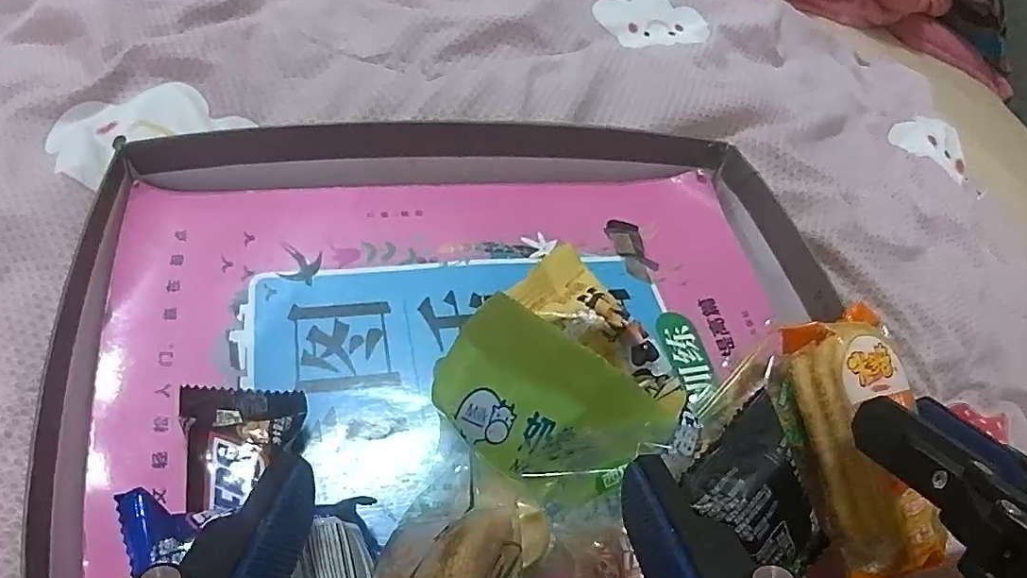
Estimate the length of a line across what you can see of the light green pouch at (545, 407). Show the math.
Actual size ~ 3.9 cm
Opposite edges: (497, 468), (591, 351)
Size in pixels = sqrt((591 - 497)**2 + (468 - 351)**2) = 150 px
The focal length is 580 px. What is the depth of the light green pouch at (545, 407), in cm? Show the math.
Depth = focal length * actual size / size in pixels = 580 * 3.9 / 150 = 15.1 cm
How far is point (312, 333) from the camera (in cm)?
20.3
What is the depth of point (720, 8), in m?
0.410
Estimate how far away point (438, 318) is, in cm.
21.5
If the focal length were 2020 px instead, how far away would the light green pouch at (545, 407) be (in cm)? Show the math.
Depth = focal length * actual size / size in pixels = 2020 * 3.9 / 150 = 52.5 cm
